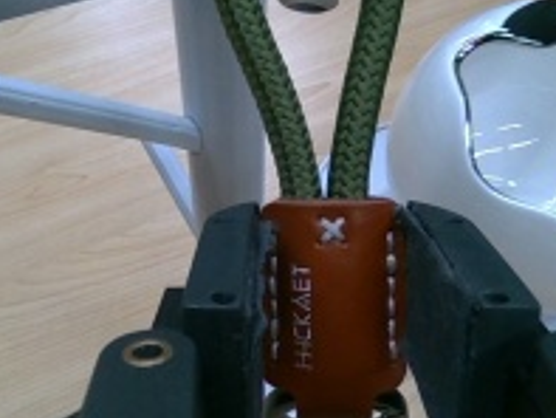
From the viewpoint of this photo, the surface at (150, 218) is 31.4 cm away.
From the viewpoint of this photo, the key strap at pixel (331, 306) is 9.3 cm away.
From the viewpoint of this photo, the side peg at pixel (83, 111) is 11.7 cm away.
